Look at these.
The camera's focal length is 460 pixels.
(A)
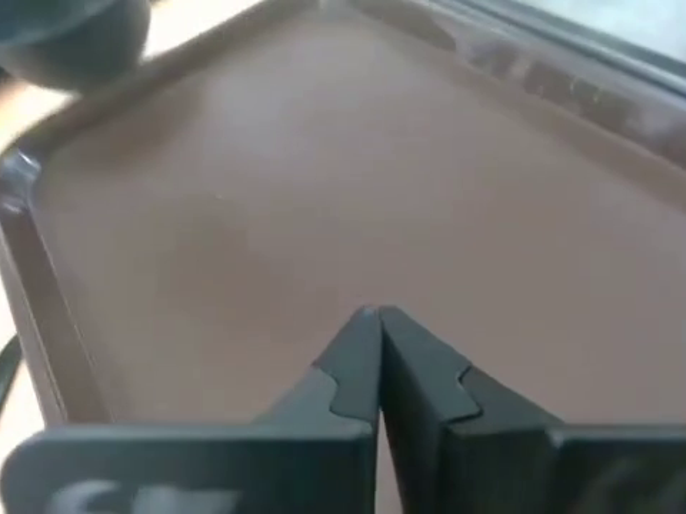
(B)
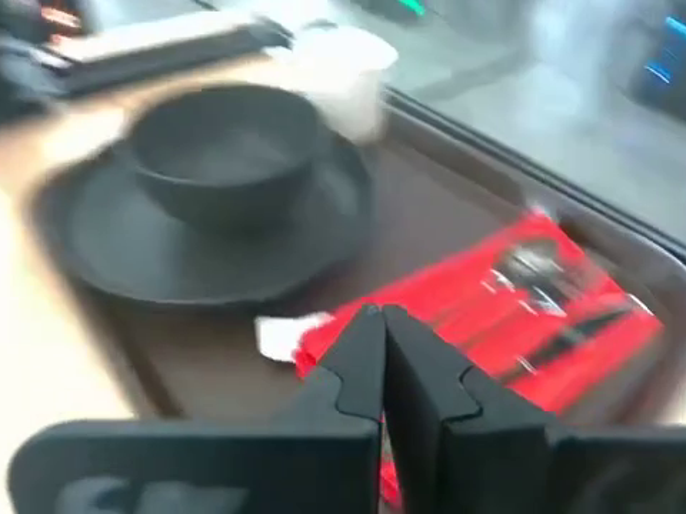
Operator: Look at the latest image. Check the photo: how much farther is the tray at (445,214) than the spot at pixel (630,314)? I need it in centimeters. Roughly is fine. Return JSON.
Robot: {"estimate_cm": 8}
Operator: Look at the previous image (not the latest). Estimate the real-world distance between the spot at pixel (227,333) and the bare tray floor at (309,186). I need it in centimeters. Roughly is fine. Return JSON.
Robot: {"estimate_cm": 11}
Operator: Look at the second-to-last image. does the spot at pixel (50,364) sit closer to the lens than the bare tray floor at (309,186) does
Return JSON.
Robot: {"estimate": true}
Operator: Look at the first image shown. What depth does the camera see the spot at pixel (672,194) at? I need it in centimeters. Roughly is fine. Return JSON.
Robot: {"estimate_cm": 25}
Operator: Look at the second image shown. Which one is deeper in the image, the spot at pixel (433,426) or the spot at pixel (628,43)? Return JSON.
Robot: {"estimate": "spot at pixel (628,43)"}
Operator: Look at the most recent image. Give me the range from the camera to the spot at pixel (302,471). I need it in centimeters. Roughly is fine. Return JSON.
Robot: {"estimate_cm": 3}
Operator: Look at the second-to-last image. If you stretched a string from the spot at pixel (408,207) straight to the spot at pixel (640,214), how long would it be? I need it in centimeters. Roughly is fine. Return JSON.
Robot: {"estimate_cm": 12}
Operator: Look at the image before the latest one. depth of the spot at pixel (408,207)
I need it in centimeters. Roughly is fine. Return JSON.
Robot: {"estimate_cm": 28}
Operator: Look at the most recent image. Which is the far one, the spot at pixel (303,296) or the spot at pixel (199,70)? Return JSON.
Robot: {"estimate": "spot at pixel (199,70)"}
